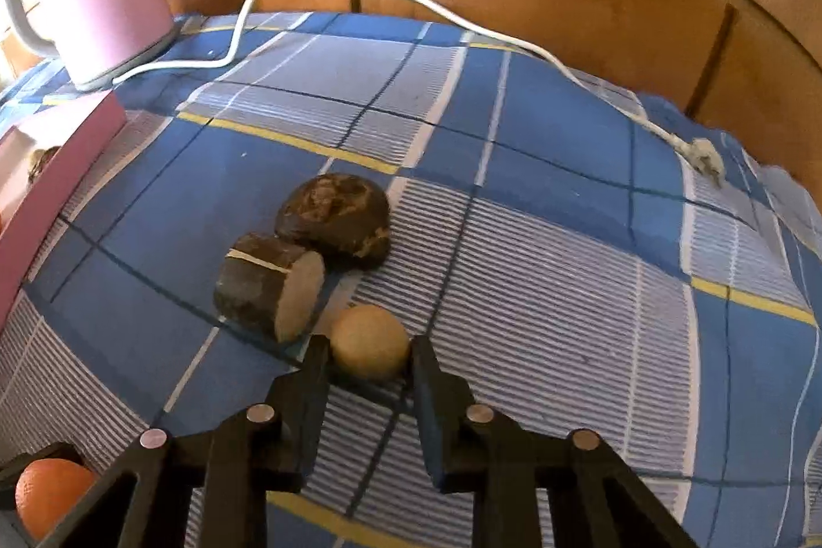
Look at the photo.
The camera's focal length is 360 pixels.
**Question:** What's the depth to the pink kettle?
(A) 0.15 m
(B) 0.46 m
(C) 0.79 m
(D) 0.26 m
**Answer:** D

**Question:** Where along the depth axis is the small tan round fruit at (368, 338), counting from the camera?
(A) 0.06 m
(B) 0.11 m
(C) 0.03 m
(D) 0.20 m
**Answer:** B

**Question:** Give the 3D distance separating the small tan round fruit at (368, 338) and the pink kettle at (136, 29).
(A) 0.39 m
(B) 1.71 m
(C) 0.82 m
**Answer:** A

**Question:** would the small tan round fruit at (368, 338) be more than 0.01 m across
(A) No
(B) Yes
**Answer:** B

